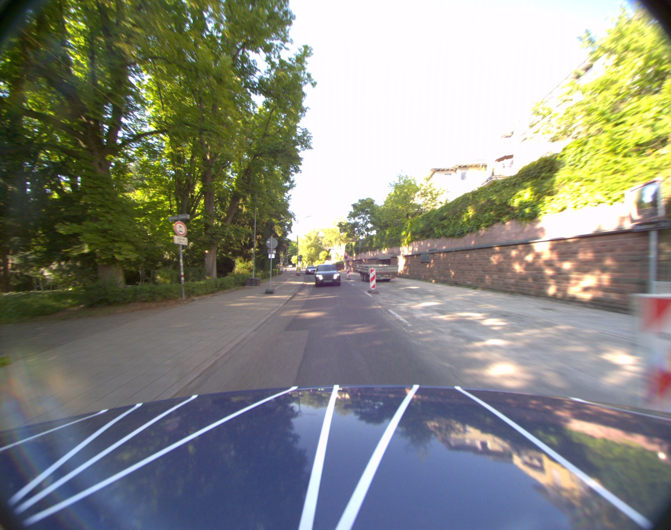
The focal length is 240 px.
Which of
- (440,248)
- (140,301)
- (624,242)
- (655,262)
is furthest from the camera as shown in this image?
(440,248)

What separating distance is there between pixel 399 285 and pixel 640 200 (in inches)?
481

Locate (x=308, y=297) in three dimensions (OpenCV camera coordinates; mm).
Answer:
(-1496, 1571, 12504)

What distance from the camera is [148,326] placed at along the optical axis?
6.30 metres

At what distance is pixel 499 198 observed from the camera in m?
12.0

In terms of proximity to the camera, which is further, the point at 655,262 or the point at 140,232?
the point at 140,232

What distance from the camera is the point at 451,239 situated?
16.7 meters

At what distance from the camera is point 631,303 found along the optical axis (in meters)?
6.38

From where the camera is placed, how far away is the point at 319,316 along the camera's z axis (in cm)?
759

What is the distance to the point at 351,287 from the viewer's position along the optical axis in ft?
52.8

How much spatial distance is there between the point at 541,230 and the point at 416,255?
11.3m

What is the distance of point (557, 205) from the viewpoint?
8.95 metres

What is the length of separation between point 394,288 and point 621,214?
973cm

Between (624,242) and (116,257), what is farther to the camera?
(116,257)

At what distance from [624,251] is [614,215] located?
152 cm

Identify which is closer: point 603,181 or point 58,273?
point 603,181

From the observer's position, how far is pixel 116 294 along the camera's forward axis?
8.72 metres

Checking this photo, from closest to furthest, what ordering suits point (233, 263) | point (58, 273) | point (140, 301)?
point (140, 301)
point (58, 273)
point (233, 263)

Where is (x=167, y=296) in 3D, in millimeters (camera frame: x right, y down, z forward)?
(-6467, 1085, 8986)

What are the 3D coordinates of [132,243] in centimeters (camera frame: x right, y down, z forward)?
(-901, -108, 1037)

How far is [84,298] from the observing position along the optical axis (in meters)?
8.79

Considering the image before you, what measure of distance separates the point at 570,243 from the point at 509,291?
335cm

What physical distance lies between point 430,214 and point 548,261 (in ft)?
39.9
